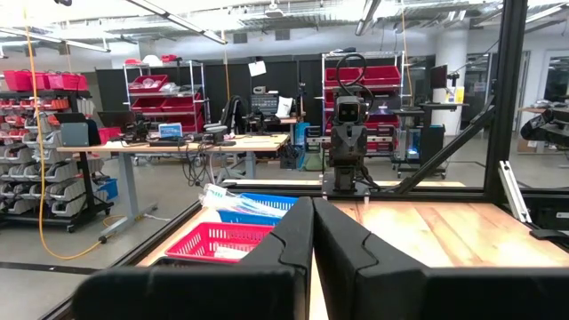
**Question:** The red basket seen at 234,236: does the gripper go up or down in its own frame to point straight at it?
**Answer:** Shift down.

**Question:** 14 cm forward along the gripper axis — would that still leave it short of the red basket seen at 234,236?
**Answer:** yes

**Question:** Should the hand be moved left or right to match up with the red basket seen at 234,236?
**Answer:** That's left.

